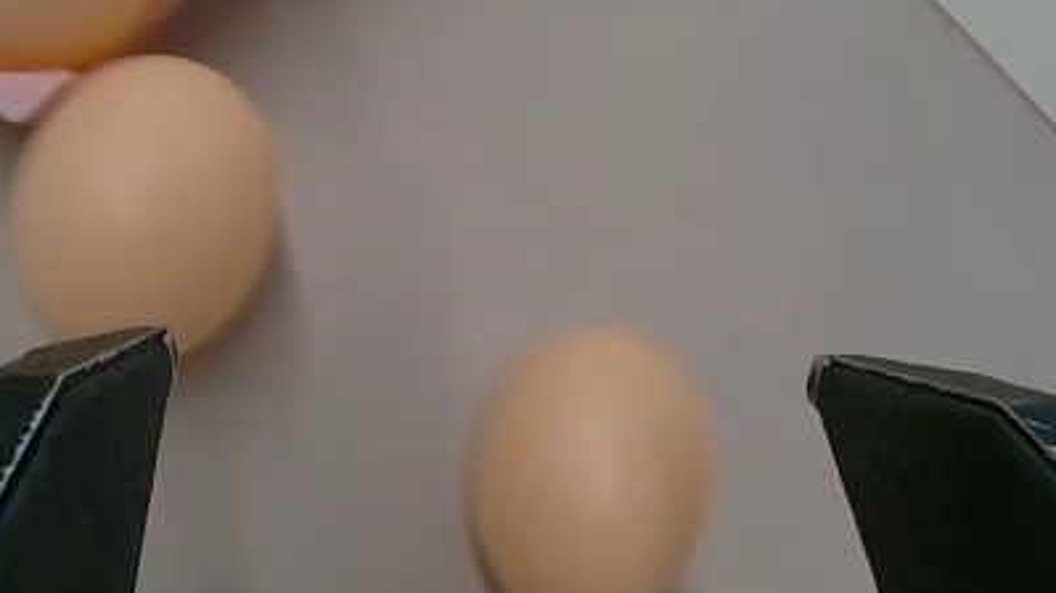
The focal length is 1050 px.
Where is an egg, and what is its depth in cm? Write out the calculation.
Location: (596, 443)
Edge pixels: (482, 426), (698, 533)
Span in the image = sqrt((698 - 482)^2 + (533 - 426)^2) = 241 px
Physical span ≈ 3.7 cm
Depth = focal length * physical span / span in the image = 1050 * 3.7 / 241 = 16.1 cm
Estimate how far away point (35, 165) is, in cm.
15.0
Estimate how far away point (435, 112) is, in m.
0.203
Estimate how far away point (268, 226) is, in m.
0.157
